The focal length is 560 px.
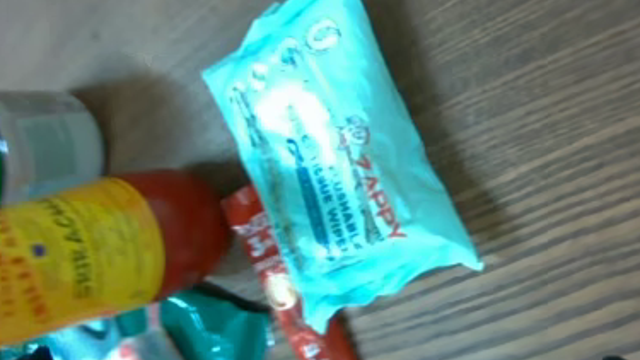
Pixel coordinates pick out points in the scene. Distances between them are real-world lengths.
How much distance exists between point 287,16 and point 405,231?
9.2cm

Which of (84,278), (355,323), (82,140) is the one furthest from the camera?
(82,140)

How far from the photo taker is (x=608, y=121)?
0.181 m

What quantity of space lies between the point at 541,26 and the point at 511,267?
87 mm

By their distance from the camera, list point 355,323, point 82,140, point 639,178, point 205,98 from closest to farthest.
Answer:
point 639,178 → point 355,323 → point 205,98 → point 82,140

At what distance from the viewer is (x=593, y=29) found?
0.180 m

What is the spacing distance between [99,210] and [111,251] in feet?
0.057

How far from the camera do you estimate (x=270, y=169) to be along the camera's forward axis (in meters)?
0.219

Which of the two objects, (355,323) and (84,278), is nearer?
(84,278)

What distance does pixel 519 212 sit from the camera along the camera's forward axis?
0.659 ft

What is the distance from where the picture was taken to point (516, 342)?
0.682ft

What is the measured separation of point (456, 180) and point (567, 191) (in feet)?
0.130

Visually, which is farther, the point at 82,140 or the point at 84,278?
the point at 82,140

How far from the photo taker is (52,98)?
0.981 ft

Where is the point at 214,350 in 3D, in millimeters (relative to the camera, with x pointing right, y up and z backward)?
(-52, -85, -275)

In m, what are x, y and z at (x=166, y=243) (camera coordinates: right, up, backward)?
(-0.065, -0.027, -0.234)

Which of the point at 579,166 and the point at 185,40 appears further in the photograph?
the point at 185,40

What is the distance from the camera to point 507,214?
203 mm

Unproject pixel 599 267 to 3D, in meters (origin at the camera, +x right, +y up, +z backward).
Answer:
(0.097, -0.030, -0.189)

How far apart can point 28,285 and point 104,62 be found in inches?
6.25

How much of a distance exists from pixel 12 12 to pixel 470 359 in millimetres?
336

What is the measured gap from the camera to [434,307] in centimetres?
22.4

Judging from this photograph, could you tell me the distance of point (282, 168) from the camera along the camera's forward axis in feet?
0.708
